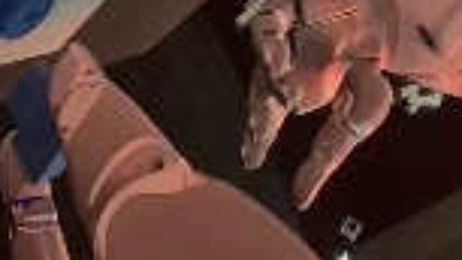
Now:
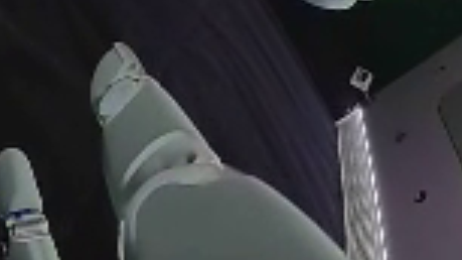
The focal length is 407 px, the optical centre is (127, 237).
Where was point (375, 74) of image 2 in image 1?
[365, 224]
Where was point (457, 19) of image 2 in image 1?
[448, 178]
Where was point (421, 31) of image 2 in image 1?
[412, 187]
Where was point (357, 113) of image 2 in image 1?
out of view
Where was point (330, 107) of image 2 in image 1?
[318, 254]
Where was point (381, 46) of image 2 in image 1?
[373, 199]
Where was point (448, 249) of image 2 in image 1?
out of view
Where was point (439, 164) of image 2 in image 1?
out of view
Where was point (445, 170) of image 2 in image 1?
out of view
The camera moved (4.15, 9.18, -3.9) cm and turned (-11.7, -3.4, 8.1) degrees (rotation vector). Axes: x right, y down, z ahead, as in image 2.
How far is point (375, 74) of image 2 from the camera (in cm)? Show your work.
Same point in image 1: (365, 224)
Lens distortion: too large to triangulate
Estimated depth ≈ 258.2 cm
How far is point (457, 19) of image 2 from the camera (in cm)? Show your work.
Same point in image 1: (448, 178)
Lens distortion: too large to triangulate
Estimated depth ≈ 226.4 cm
